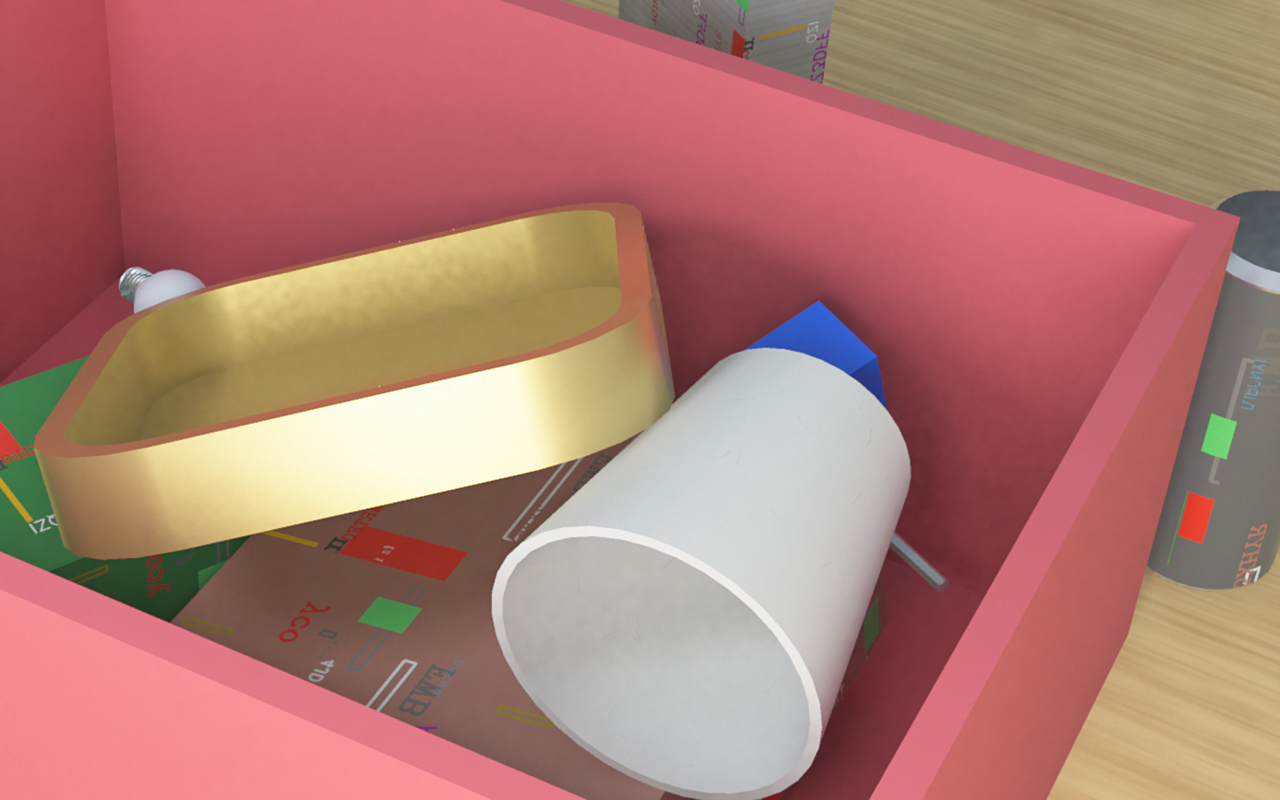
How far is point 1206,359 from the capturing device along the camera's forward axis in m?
0.808

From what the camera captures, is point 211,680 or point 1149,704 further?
point 1149,704

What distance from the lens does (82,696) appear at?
0.599m

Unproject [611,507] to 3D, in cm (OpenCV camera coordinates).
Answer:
(-0.7, 2.6, 61.3)

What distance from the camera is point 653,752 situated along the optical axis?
0.663 m

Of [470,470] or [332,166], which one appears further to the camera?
[332,166]

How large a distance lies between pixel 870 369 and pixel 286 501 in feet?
0.625

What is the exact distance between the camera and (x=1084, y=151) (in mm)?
1067

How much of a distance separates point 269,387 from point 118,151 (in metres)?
0.191

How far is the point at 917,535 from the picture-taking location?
0.851 metres

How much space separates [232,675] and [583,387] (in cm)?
12.0

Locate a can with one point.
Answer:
(1231, 423)

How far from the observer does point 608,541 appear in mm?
676

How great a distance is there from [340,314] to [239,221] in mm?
127

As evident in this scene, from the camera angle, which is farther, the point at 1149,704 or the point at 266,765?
the point at 1149,704

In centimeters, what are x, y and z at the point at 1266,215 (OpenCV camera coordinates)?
(19.7, -5.8, 80.4)

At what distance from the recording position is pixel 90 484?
2.112ft

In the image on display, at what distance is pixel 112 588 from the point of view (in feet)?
2.510
